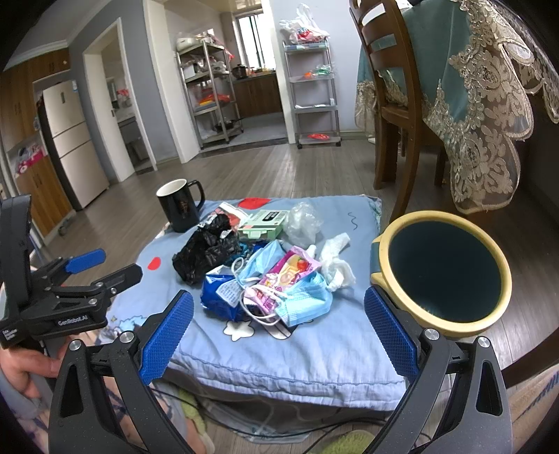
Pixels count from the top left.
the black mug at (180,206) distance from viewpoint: 462 millimeters
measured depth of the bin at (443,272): 374 millimeters
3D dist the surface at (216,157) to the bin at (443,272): 1931 millimeters
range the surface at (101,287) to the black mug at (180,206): 372 millimeters
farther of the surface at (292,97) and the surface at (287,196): the surface at (292,97)
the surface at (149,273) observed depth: 392 millimeters
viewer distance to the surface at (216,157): 1862 millimeters
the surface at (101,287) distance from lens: 117 millimeters
